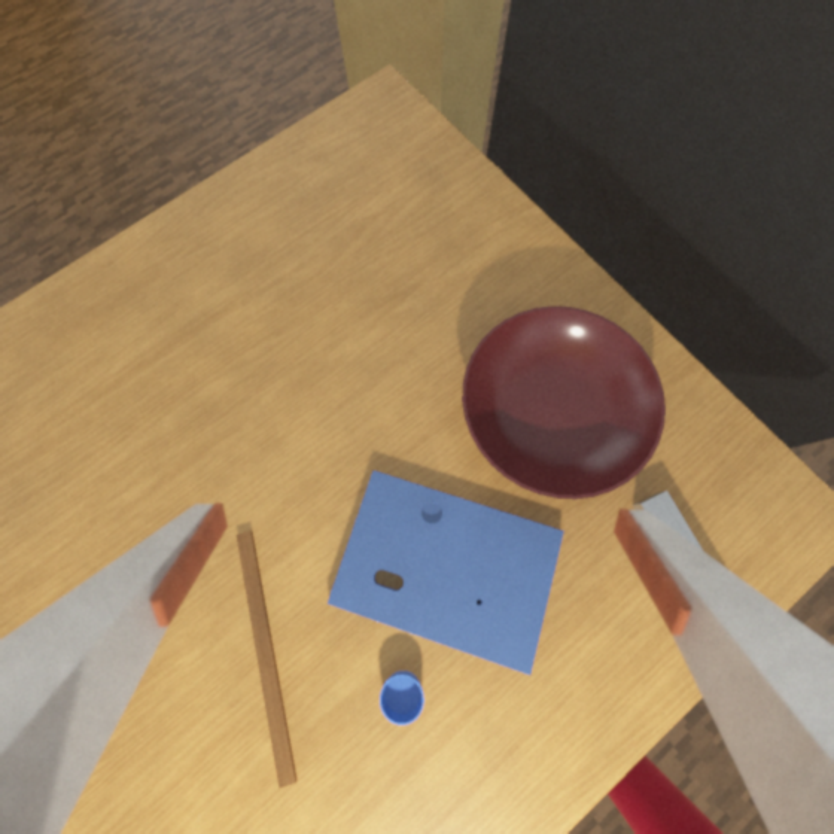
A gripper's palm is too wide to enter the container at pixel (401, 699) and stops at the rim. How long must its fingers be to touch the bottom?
14 millimetres
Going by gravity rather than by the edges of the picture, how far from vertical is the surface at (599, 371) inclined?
57°
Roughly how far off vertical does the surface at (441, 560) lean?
90°
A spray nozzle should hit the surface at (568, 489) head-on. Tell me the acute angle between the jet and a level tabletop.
38°
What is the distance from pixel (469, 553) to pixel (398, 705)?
129 millimetres
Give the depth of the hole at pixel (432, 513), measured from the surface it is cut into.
5 millimetres
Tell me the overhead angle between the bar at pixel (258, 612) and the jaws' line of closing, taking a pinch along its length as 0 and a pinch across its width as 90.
74°
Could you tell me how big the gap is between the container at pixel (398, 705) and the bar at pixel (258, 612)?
78 millimetres
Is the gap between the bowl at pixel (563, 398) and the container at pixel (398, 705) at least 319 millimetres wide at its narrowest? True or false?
false
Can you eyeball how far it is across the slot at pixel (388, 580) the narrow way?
13 millimetres
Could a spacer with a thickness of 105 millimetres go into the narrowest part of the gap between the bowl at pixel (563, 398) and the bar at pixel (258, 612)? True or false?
true
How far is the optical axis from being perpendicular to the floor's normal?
75°
